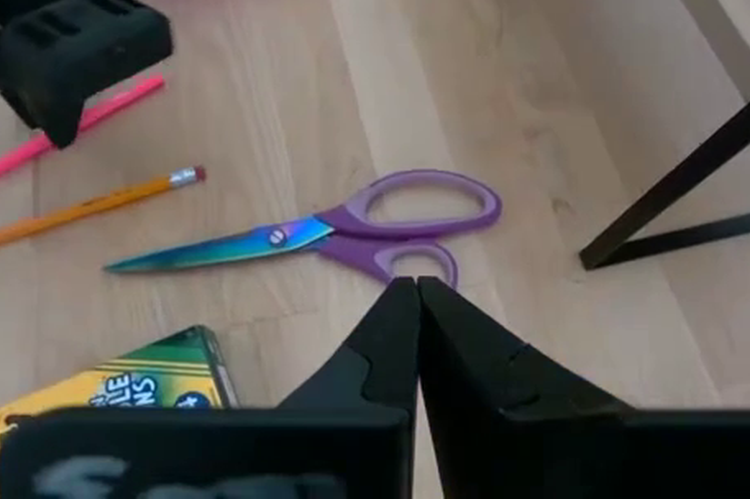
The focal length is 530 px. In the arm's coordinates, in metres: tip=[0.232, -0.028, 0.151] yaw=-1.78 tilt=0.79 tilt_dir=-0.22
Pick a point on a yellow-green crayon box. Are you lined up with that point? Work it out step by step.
Yellow-green crayon box: at (171, 375)
Going straight down, the gripper lands at: (380, 384)
Error right in the picture: about -0.091 m
Error up in the picture: about 0.000 m
Picture right, in the arm's axes = (cos(yaw), sin(yaw)) = (cos(-1.78), sin(-1.78)) = (-0.208, -0.978)
Picture up, in the arm's axes = (-sin(yaw), cos(yaw)) = (0.978, -0.208)
Move = error right * picture right + error up * picture up = -0.091 * (-0.208, -0.978) + 0.000 * (0.978, -0.208) = (0.019, 0.089) m
Target = tip + move = (0.232, -0.028) + (0.019, 0.089) = (0.251, 0.061) m
Length of the move = sqrt(0.019^2 + 0.089^2) = 0.091 m
Lined up (within 0.02 m)? 0.091 >= 0.02, so no
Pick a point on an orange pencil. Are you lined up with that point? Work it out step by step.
Orange pencil: at (28, 227)
Going straight down, the gripper lands at: (380, 384)
Error right in the picture: about -0.186 m
Error up in the picture: about 0.078 m
Picture right, in the arm's axes = (cos(yaw), sin(yaw)) = (cos(-1.78), sin(-1.78)) = (-0.208, -0.978)
Picture up, in the arm's axes = (-sin(yaw), cos(yaw)) = (0.978, -0.208)
Move = error right * picture right + error up * picture up = -0.186 * (-0.208, -0.978) + 0.078 * (0.978, -0.208) = (0.115, 0.166) m
Target = tip + move = (0.232, -0.028) + (0.115, 0.166) = (0.347, 0.138) m
Length of the move = sqrt(0.115^2 + 0.166^2) = 0.202 m
Lined up (within 0.02 m)? 0.202 >= 0.02, so no
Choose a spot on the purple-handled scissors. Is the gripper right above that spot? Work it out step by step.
Purple-handled scissors: at (338, 233)
Going straight down, the gripper lands at: (380, 384)
Error right in the picture: about -0.021 m
Error up in the picture: about 0.075 m
Picture right, in the arm's axes = (cos(yaw), sin(yaw)) = (cos(-1.78), sin(-1.78)) = (-0.208, -0.978)
Picture up, in the arm's axes = (-sin(yaw), cos(yaw)) = (0.978, -0.208)
Move = error right * picture right + error up * picture up = -0.021 * (-0.208, -0.978) + 0.075 * (0.978, -0.208) = (0.078, 0.005) m
Target = tip + move = (0.232, -0.028) + (0.078, 0.005) = (0.310, -0.023) m
Length of the move = sqrt(0.078^2 + 0.005^2) = 0.078 m
Lined up (within 0.02 m)? 0.078 >= 0.02, so no
